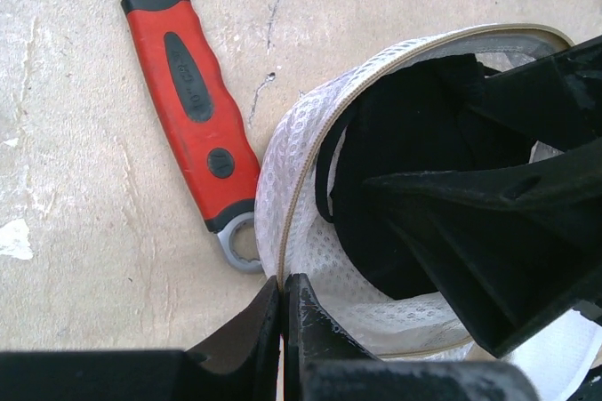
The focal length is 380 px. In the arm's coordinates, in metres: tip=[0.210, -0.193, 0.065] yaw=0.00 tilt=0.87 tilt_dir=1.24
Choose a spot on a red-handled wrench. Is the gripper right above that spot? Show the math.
Red-handled wrench: pixel (195, 106)
Where the gripper would land: (260, 264)
Error right in the picture ≈ -0.032 m
Error up in the picture ≈ 0.073 m
Picture right, in the arm's axes = (cos(yaw), sin(yaw)) = (cos(0.00), sin(0.00)) = (1.000, 0.000)
Picture up, in the arm's axes = (-sin(yaw), cos(yaw)) = (0.000, 1.000)
Move = error right × picture right + error up × picture up = -0.032 × (1.000, 0.000) + 0.073 × (0.000, 1.000) = (-0.032, 0.073) m
Target = tip + move = (0.210, -0.193) + (-0.032, 0.073) = (0.178, -0.120) m
Distance to move = √((-0.032)² + 0.073²) = 0.080 m
Lined up (within 0.02 m)? 0.080 ≥ 0.02, so no
